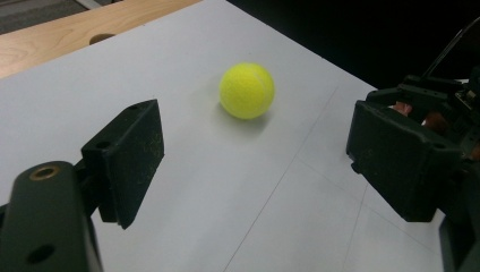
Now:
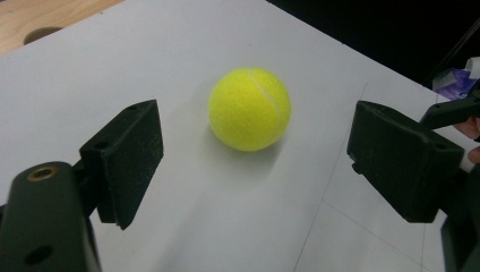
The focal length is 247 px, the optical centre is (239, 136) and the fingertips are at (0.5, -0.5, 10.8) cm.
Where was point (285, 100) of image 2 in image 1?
[271, 83]
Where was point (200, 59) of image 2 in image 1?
[213, 61]
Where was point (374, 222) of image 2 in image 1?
[333, 174]
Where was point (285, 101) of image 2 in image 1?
[270, 83]
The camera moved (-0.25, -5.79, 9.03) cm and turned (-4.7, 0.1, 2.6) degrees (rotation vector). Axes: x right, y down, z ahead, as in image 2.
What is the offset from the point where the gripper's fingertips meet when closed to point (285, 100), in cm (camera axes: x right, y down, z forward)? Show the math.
Match in image 1: (271, 83)
Lens distortion: small
Without the rotation = (271, 83) rotated by (4.7, -0.1, -2.6) degrees = (268, 60)
Shift in y = 60 − 100 = -40 px
Pixels from centre = 60 − 136 = -76 px
Depth = (focal length × move down − pixels from centre × move ahead) ÷ shift = (247 × (-5.79) − (-76) × 9.03) ÷ (-40) = (-1430.13 − (-686.28)) ÷ (-40) = -743.85 ÷ (-40) = 18.6 cm
Right of the camera = (x − centre x) × depth ÷ focal length = (285 − 239) × 18.6 ÷ 247 = 3.5 cm
Down from the camera = (y − centre y) × depth ÷ focal length = (100 − 136) × 18.6 ÷ 247 = -2.7 cm
From the fingertips = (right, down, depth) − fingertips = (3.5, -2.7, 18.6) − (0.5, -0.5, 10.8) = (3.0, -2.2, 7.8) cm
Between the fingers? no
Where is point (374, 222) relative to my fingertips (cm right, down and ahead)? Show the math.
Match in image 1: (333, 174)
Lens distortion: small
Without the rotation = (333, 174) rotated by (4.7, -0.1, -2.6) degrees = (333, 149)
Shift in y = 149 − 222 = -73 px
Pixels from centre = 149 − 136 = 13 px
Depth = (focal length × move down − pixels from centre × move ahead) ÷ shift = (247 × (-5.79) − 13 × 9.03) ÷ (-73) = (-1430.13 − 117.39) ÷ (-73) = -1547.52 ÷ (-73) = 21.2 cm
Right of the camera ≈ 11.7 cm
Down from the camera ≈ 7.5 cm
From the fingertips = (right, down, depth) − fingertips = (11.7, 7.5, 21.2) − (0.5, -0.5, 10.8) = (11.2, 8.0, 10.4) cm
Between the fingers? no
